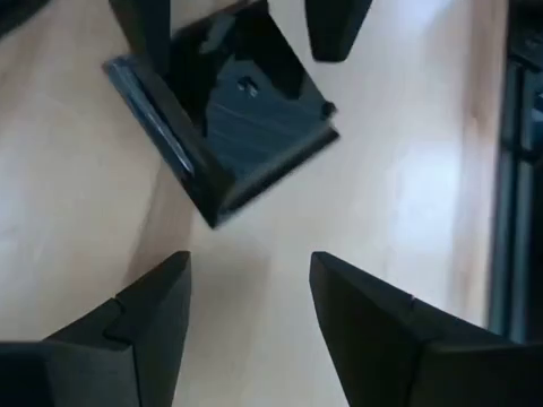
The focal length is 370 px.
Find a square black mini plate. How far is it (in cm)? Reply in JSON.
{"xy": [235, 112], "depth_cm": 11.6}
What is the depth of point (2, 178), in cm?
10.0
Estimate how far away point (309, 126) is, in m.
0.122
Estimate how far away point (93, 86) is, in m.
0.112
